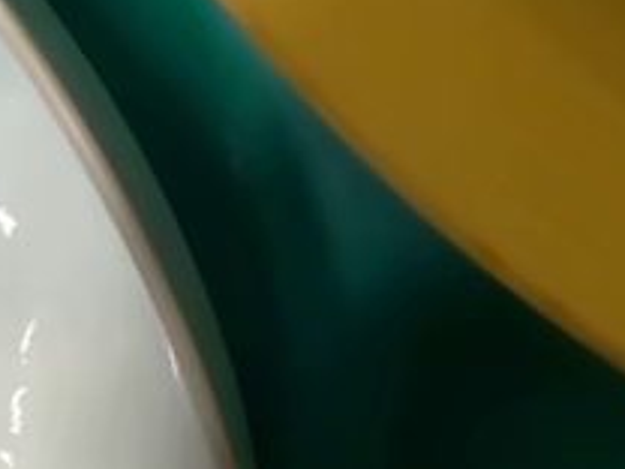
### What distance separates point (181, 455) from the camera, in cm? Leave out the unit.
10

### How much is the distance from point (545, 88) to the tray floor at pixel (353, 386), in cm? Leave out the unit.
3

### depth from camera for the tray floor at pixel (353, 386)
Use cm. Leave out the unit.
9

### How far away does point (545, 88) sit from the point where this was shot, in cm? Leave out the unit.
8

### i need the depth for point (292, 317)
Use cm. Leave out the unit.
9

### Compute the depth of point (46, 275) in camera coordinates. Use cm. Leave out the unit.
9

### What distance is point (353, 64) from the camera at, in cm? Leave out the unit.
8

